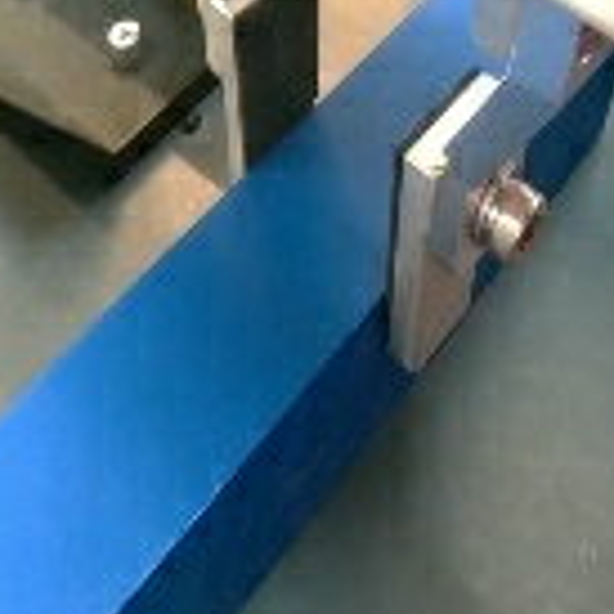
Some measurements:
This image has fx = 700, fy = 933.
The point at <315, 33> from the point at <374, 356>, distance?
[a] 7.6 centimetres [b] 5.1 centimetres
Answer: b
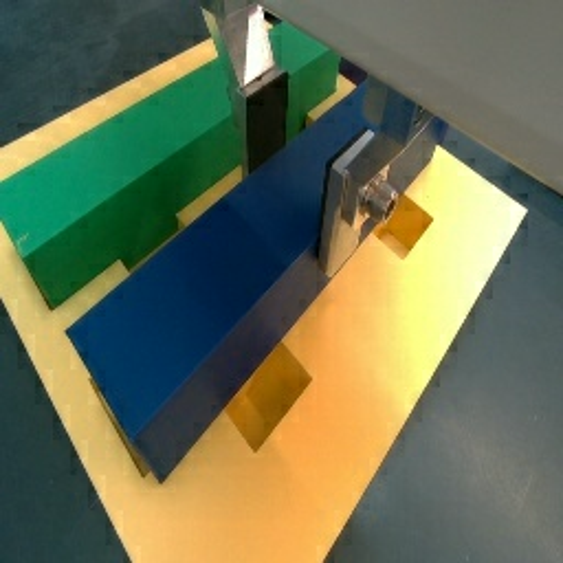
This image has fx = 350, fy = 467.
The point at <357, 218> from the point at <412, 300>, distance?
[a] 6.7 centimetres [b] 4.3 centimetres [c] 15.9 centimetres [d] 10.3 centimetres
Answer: a
